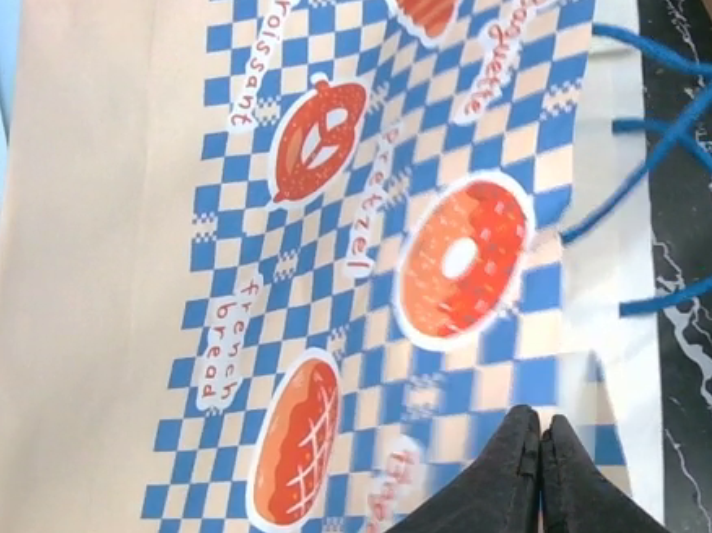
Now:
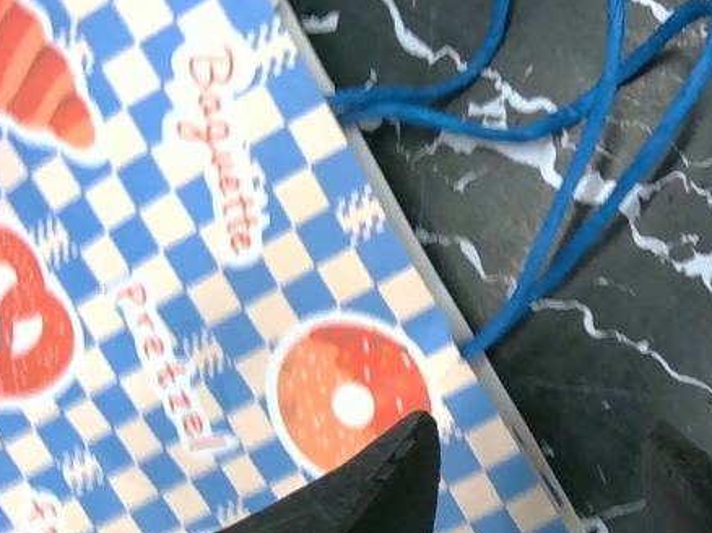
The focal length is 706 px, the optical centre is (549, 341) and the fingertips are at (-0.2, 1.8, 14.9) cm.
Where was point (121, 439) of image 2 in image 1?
[317, 246]
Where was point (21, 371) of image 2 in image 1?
[304, 181]
